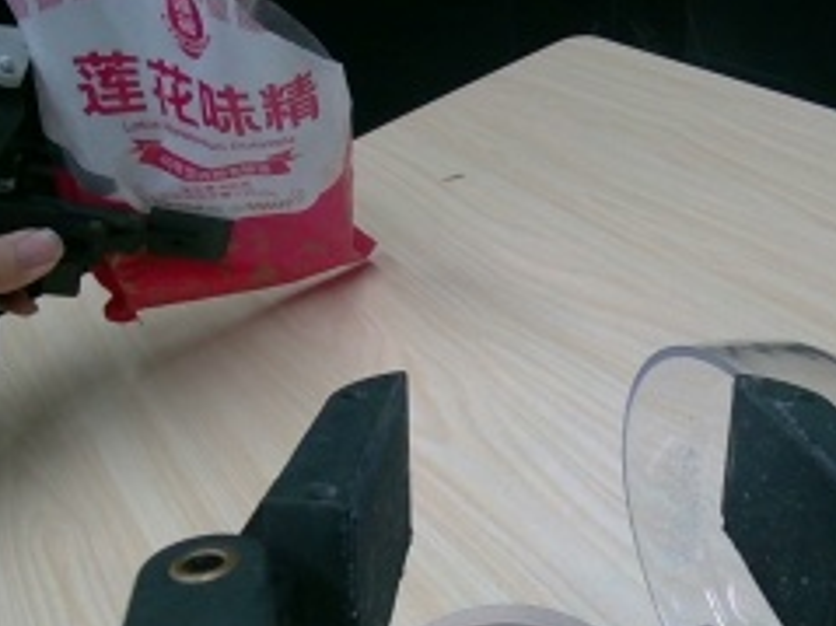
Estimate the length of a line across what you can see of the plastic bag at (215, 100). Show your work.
Real size ~ 12.2 cm
Opposite edges: (65, 150), (331, 63)
Size in the image = sqrt((331 - 65)**2 + (150 - 63)**2) = 280 px
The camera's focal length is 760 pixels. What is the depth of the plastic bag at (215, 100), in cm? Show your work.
Distance = focal length * real size / size in the image = 760 * 12.2 / 280 = 33.1 cm
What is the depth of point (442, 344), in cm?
40.1
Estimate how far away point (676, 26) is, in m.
1.459
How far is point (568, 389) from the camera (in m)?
0.365
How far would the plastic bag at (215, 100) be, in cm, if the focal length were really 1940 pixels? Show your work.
Distance = focal length * real size / size in the image = 1940 * 12.2 / 280 = 84.5 cm
